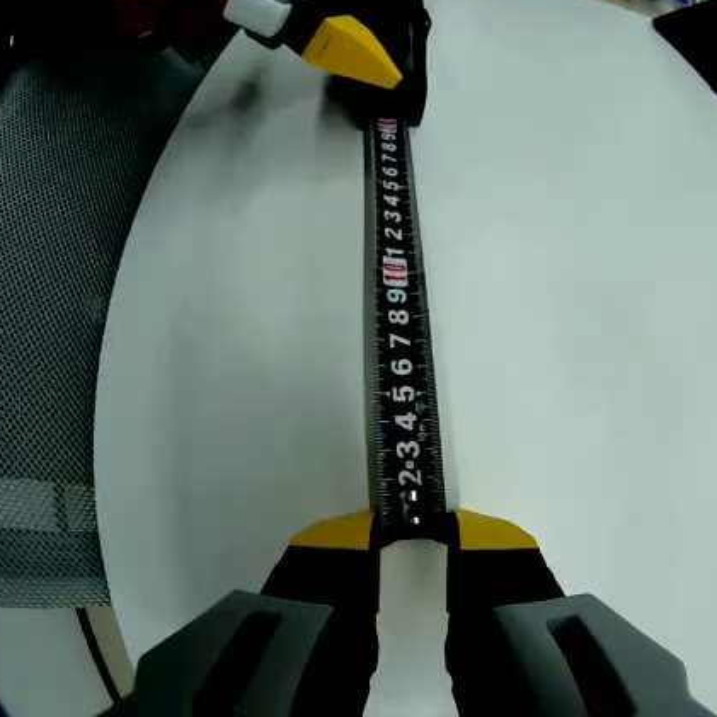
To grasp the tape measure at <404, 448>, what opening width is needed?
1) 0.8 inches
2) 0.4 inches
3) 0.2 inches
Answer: 1) 0.8 inches
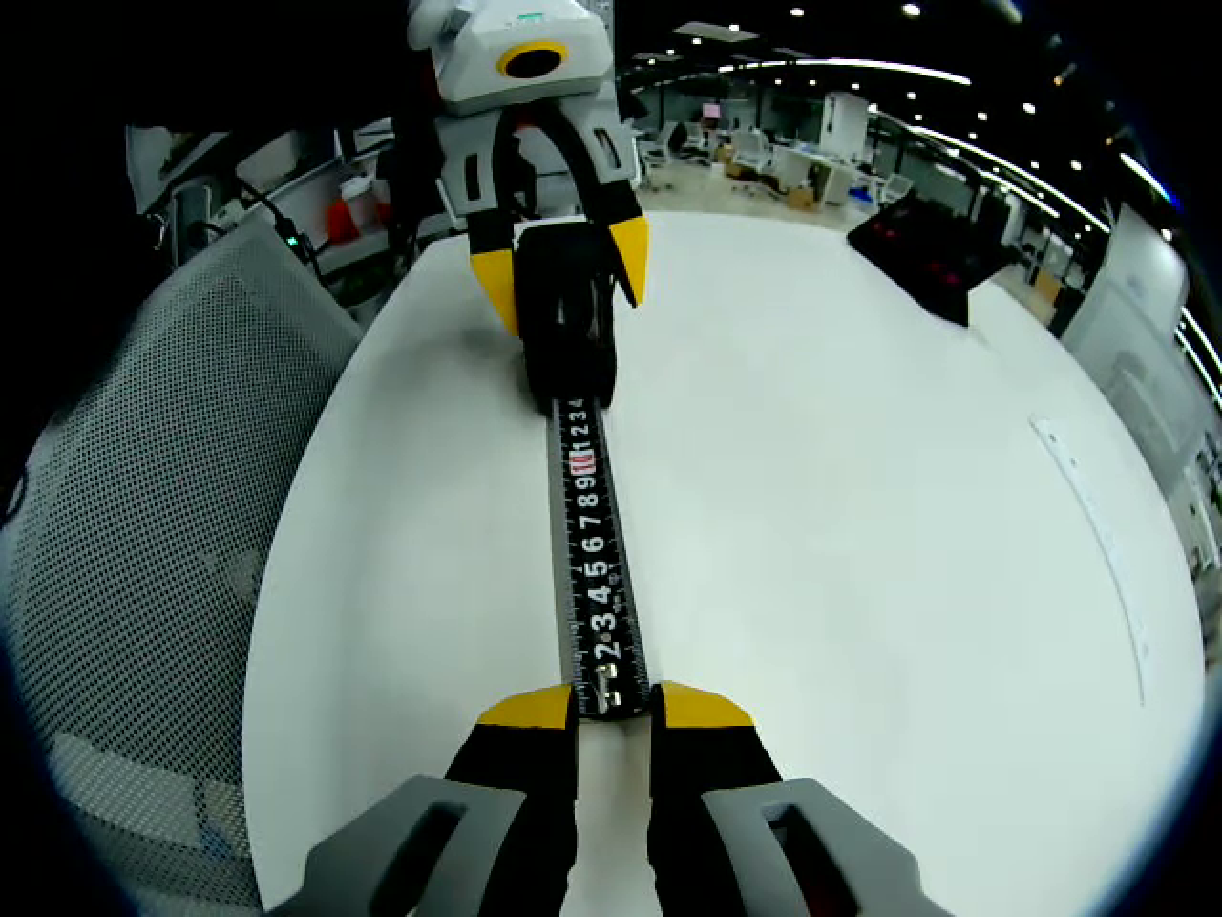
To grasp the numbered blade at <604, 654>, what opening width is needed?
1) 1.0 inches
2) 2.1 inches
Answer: 1) 1.0 inches
